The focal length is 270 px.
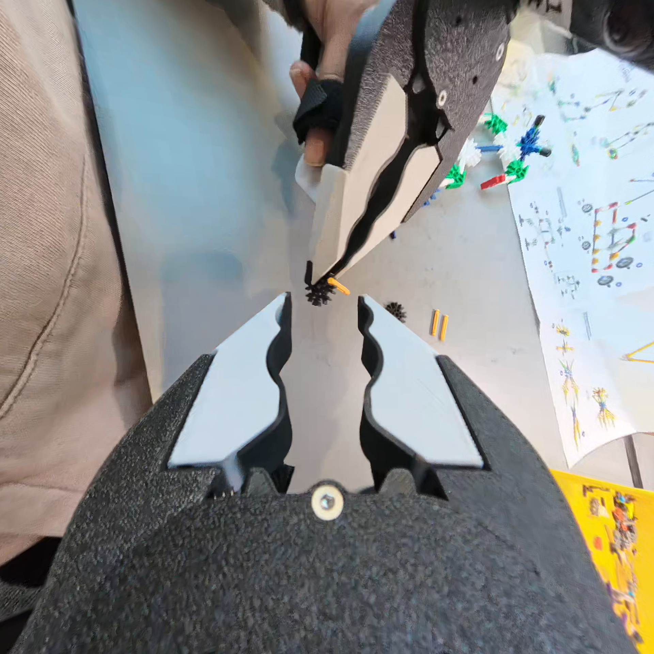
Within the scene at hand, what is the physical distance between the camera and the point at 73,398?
0.129 meters

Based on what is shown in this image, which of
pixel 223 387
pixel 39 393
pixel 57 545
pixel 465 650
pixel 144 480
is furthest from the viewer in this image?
pixel 57 545

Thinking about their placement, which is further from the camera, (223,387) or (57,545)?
(57,545)

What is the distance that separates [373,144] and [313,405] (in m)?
0.163

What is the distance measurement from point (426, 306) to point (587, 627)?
0.237 metres

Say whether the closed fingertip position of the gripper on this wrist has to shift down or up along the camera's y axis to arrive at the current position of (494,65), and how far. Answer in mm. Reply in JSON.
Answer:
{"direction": "up", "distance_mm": 121}

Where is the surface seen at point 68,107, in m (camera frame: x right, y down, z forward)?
(-0.114, -0.097, 0.121)

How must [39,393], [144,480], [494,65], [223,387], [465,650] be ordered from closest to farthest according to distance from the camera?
[465,650], [144,480], [223,387], [39,393], [494,65]

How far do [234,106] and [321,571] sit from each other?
0.837ft

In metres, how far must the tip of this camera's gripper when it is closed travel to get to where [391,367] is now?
0.072

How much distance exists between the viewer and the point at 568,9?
0.360 ft

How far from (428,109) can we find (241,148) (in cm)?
12.6

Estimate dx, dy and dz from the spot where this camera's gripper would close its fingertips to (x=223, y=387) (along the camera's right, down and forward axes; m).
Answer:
(-0.031, 0.032, -0.071)

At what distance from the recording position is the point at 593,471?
369 mm

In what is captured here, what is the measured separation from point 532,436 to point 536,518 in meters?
0.341

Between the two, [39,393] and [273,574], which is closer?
[273,574]

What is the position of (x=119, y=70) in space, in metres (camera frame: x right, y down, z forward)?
(-0.125, -0.154, 0.165)

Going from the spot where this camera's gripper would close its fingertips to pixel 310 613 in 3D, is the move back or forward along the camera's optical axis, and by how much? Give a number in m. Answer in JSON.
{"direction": "back", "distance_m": 0.113}

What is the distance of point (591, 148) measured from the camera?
0.418 meters

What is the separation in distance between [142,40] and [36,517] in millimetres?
271

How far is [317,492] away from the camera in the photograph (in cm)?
5.5

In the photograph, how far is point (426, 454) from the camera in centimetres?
6.4

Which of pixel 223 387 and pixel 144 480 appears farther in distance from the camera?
pixel 223 387

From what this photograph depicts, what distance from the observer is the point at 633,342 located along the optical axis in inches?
14.90

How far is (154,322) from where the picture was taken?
0.161 metres

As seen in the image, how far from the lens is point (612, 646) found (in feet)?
0.131

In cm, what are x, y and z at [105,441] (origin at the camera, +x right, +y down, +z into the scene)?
(-11.5, 5.9, 14.2)
